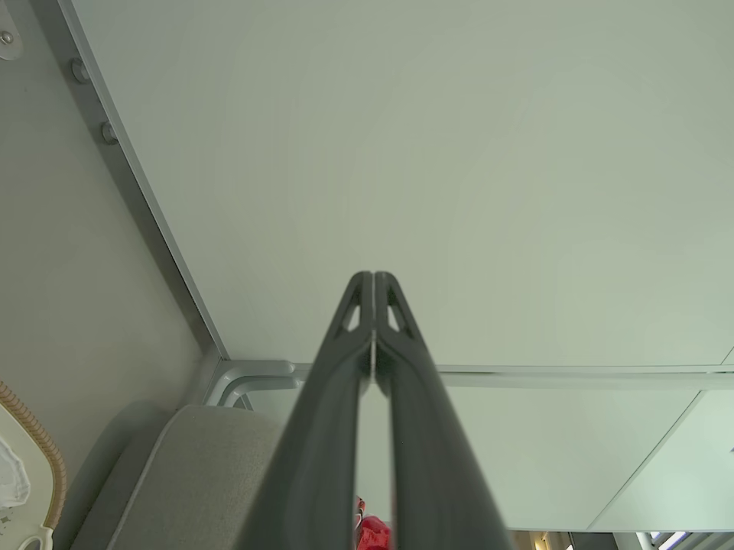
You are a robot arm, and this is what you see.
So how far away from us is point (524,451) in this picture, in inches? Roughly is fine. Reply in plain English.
Point (524,451) sits 41 in from the camera.

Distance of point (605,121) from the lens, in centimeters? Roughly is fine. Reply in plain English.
Measured from the camera, point (605,121) is 49 cm away.

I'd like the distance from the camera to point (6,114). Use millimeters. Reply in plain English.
Point (6,114) has a depth from the camera of 449 mm.

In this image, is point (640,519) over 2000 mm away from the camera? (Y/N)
N.

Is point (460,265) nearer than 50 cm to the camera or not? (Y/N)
N.

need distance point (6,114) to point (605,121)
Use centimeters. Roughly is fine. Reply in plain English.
The actual distance between point (6,114) and point (605,121) is close to 80 cm.

